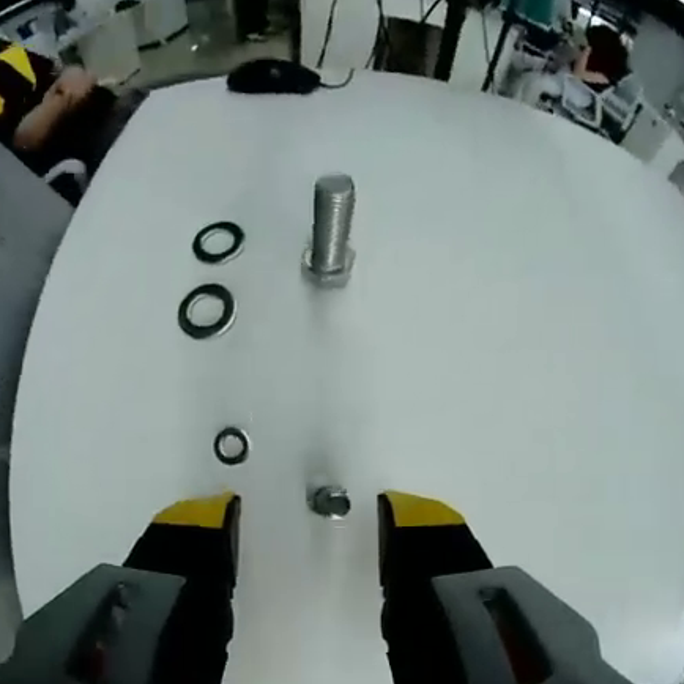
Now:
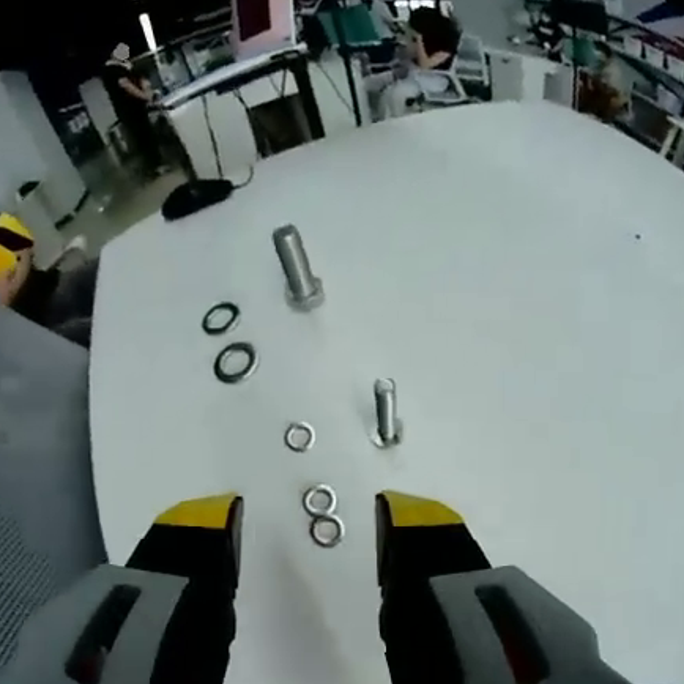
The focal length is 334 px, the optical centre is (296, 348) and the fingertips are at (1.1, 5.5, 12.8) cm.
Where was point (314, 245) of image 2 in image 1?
[366, 201]
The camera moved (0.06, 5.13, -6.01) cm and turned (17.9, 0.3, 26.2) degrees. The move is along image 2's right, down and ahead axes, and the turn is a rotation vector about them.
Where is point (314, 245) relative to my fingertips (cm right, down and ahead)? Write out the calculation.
In image 1: (366, 201)
Lens distortion: too large to triangulate
Depth by eye: about 31.1 cm
Right of the camera: about 1.7 cm
Down from the camera: about -10.0 cm
From the fingertips = (right, down, depth) - fingertips = (1.7, -10.0, 31.1) - (1.1, 5.5, 12.8) = (0.6, -15.5, 18.3) cm
Between the fingers? no
